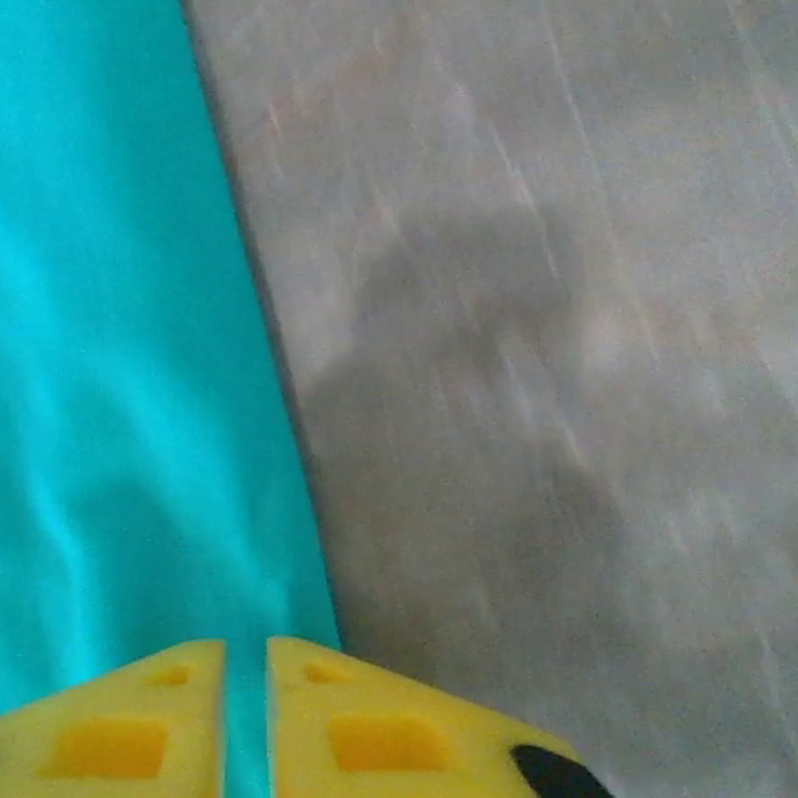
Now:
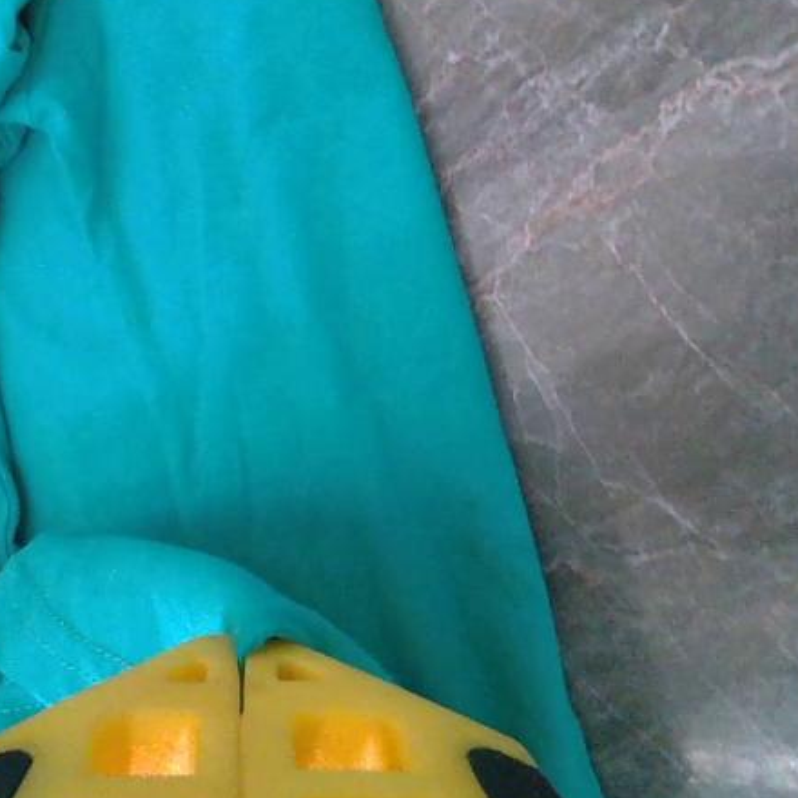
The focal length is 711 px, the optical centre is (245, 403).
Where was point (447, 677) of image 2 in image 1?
out of view
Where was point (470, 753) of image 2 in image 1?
on the gripper
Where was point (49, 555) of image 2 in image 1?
out of view
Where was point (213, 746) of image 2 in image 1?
on the gripper
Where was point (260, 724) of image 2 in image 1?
on the gripper
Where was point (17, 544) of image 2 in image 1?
out of view
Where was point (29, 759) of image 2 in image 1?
on the gripper
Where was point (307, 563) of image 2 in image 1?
out of view
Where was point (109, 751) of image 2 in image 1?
on the gripper
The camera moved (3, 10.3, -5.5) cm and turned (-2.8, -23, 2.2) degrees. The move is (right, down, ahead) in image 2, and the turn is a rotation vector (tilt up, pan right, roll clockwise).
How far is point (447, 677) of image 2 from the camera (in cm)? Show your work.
In image 1: out of view, so can't triangulate
Depth by eye ≈ 14.6 cm
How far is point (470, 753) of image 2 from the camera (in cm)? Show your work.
In image 1: it moves with the camera, so can't triangulate
Depth by eye ≈ 6.2 cm
